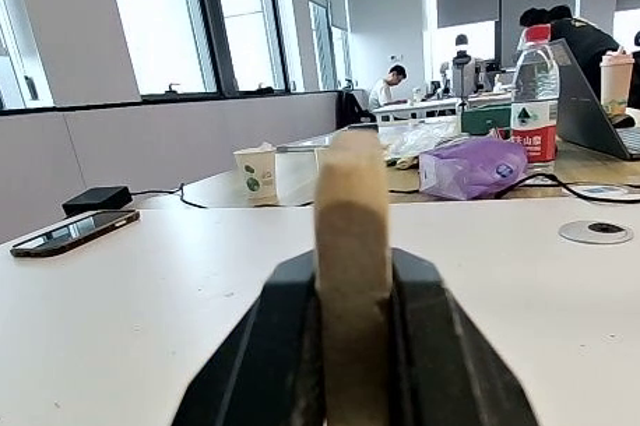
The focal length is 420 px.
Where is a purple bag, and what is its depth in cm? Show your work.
Position in the image: (470, 168)
Endpoints: (419, 168), (524, 168)
Apparent span = 524 − 419 = 105 px
Actual span ≈ 12.7 cm
Distance from the camera = focal length × actual span ÷ apparent span = 420 × 12.7 ÷ 105 = 50.8 cm
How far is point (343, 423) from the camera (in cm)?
7.9
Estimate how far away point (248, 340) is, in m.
0.067
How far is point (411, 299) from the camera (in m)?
0.070
